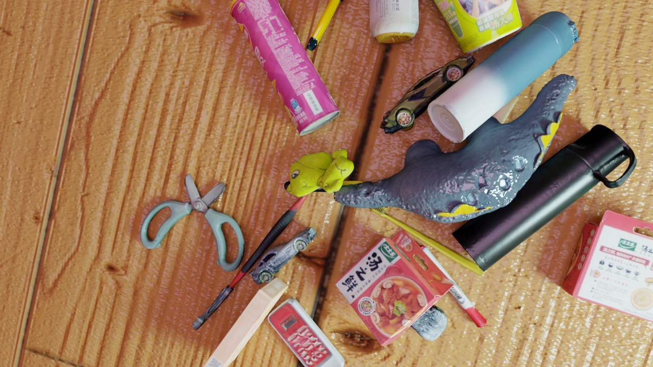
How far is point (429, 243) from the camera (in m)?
0.68
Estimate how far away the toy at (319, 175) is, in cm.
68.9
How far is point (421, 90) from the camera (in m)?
0.63
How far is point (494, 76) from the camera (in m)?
0.57
